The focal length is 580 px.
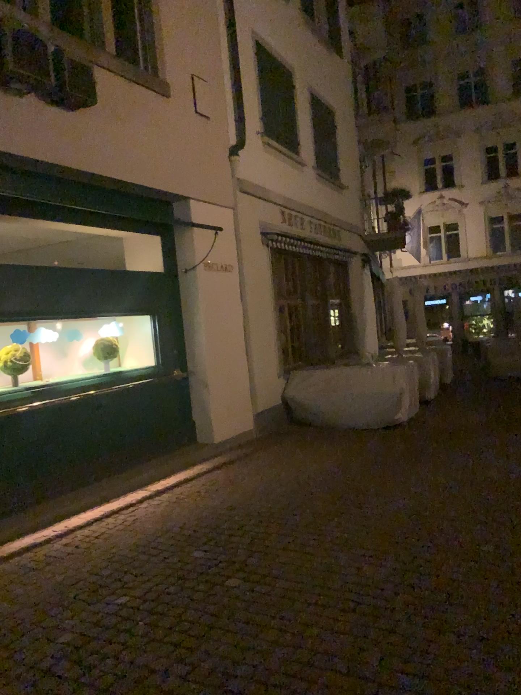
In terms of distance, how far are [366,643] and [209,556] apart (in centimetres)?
146

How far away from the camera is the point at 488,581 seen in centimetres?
348

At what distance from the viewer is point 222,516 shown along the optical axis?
191 inches

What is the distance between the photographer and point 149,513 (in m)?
4.97

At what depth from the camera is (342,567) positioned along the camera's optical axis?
12.3 ft

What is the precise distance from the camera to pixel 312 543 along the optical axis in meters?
4.18

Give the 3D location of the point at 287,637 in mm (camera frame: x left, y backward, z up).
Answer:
(-144, -2939, -1510)

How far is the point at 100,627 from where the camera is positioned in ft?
10.4

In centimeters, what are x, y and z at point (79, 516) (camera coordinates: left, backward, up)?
(153, -491, -149)

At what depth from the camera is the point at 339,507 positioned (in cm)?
495

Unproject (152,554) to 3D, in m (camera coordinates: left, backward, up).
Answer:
(0.76, -4.12, -1.52)

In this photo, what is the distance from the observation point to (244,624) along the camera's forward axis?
309cm

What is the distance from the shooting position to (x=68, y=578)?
3787 millimetres

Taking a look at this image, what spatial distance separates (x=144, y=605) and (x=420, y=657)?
1569mm
